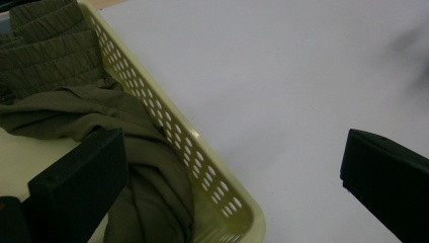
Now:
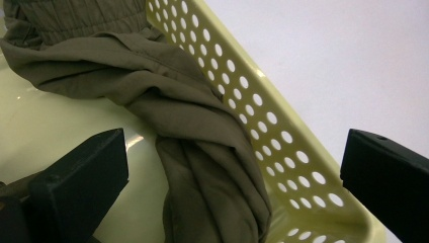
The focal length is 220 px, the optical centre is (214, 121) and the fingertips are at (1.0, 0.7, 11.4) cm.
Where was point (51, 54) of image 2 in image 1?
[18, 106]
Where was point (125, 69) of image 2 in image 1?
[78, 113]
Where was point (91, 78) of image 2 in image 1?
[54, 122]
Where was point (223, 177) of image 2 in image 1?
[153, 192]
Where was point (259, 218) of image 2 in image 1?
[182, 223]
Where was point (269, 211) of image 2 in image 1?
[191, 217]
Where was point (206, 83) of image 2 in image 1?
[149, 119]
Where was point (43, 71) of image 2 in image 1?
[13, 119]
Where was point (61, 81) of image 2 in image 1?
[30, 126]
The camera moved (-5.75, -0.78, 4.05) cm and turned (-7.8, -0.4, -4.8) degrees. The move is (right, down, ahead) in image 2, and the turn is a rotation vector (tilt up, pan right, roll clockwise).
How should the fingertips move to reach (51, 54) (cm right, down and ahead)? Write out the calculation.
Match in image 1: (18, 106)
Lens distortion: small
With the camera's turn undone = (18, 106) rotated by (7.8, 0.4, 4.8) degrees = (19, 59)
Shift in x = 19 - 51 = -32 px
Pixels from centre = 19 - 214 = -195 px
Depth = (focal length * move right - pixels from centre * move ahead) / shift = (220 * (-5.75) - (-195) * 4.05) / (-32) = (-1265 - (-789.75)) / (-32) = -475.25 / (-32) = 14.9 cm
Right of the camera ~ -11.1 cm
Down from the camera ~ -4.7 cm
From the fingertips = (right, down, depth) - fingertips = (-11.1, -4.7, 14.9) - (1.0, 0.7, 11.4) = (-12.1, -5.4, 3.5) cm
Is that point where the fingertips would close? no
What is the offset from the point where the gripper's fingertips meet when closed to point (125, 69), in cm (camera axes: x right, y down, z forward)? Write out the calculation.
Match in image 1: (78, 113)
Lens distortion: small
With the camera's turn undone = (78, 113) rotated by (7.8, 0.4, 4.8) degrees = (80, 71)
Shift in x = 80 - 125 = -45 px
Pixels from centre = 80 - 214 = -134 px
Depth = (focal length * move right - pixels from centre * move ahead) / shift = (220 * (-5.75) - (-134) * 4.05) / (-45) = (-1265 - (-542.7)) / (-45) = -722.3 / (-45) = 16.1 cm
Right of the camera = (x - centre x) * depth / focal length = (125 - 214) * 16.1 / 220 = -6.5 cm
Down from the camera = (y - centre y) * depth / focal length = (69 - 121) * 16.1 / 220 = -3.8 cm
From the fingertips = (right, down, depth) - fingertips = (-6.5, -3.8, 16.1) - (1.0, 0.7, 11.4) = (-7.5, -4.5, 4.7) cm
Is that point where the fingertips would close? no
